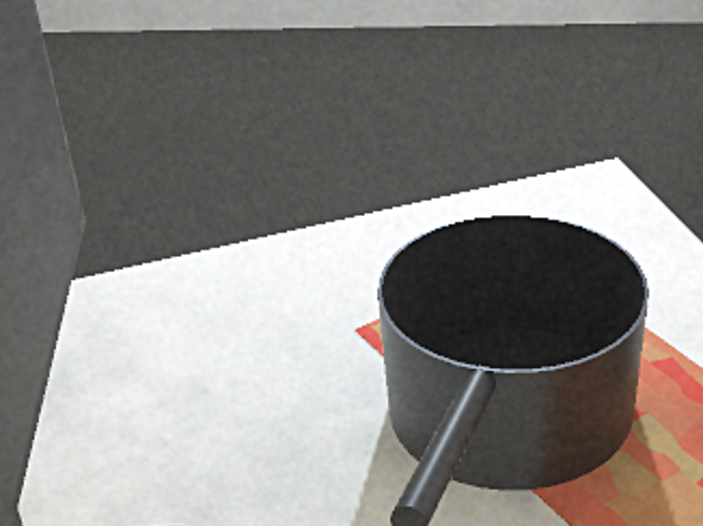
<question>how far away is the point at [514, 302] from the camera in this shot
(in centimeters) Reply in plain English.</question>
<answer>Roughly 107.2 cm.</answer>
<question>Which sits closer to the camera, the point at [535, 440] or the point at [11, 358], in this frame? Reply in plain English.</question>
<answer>That's the point at [11, 358].</answer>
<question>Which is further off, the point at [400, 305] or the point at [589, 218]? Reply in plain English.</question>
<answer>The point at [589, 218] is farther.</answer>
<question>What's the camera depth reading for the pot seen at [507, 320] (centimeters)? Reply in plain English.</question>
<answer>I'd say 108.2 cm.</answer>
